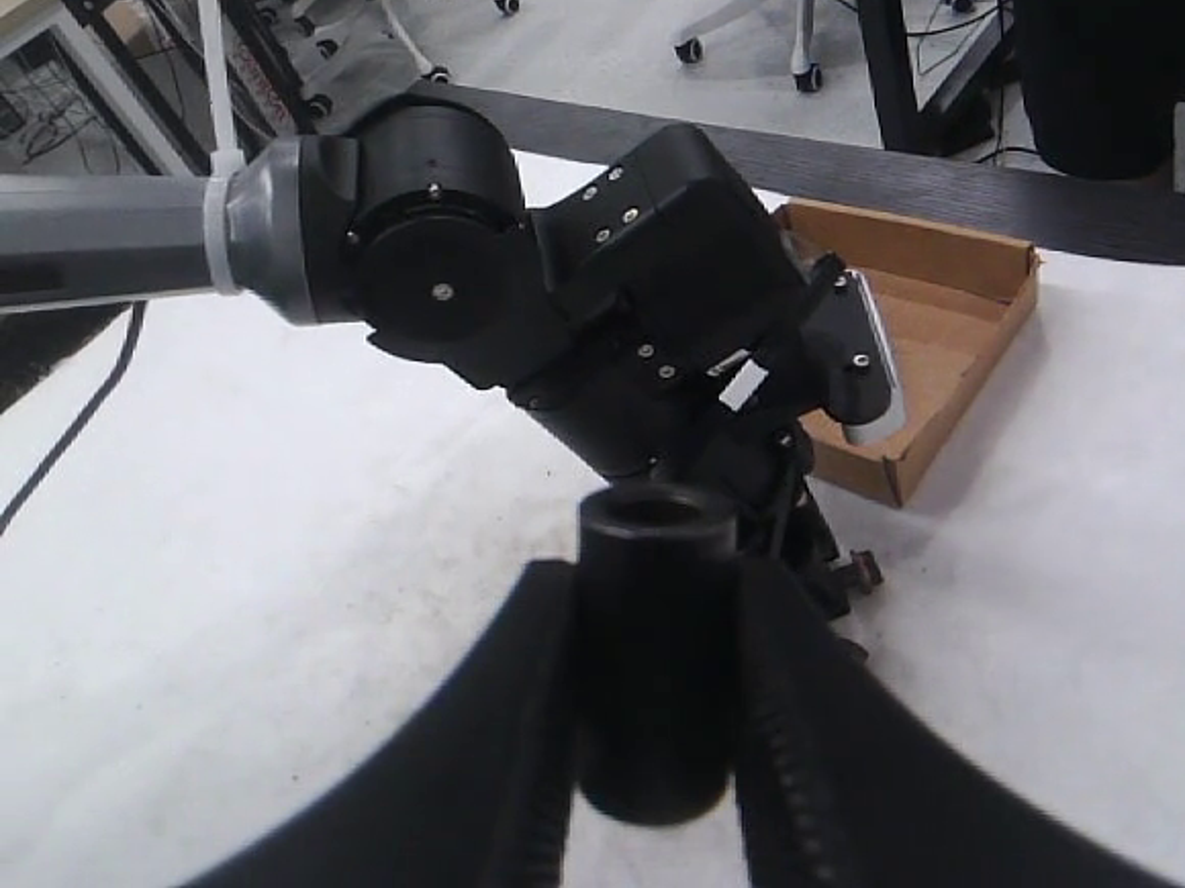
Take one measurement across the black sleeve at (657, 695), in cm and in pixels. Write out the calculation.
Actual span ≈ 3.7 cm
Edge pixels: (657, 482), (657, 825)
Apparent span = 825 - 482 = 343 px
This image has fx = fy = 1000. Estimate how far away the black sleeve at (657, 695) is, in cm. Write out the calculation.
Distance from the camera = focal length · actual span / apparent span = 1000 · 3.7 / 343 = 10.8 cm
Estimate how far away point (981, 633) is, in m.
0.428
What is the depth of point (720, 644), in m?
0.110
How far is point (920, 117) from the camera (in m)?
1.692
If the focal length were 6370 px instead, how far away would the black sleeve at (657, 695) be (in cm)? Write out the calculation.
Distance from the camera = focal length · actual span / apparent span = 6370 · 3.7 / 343 = 68.7 cm
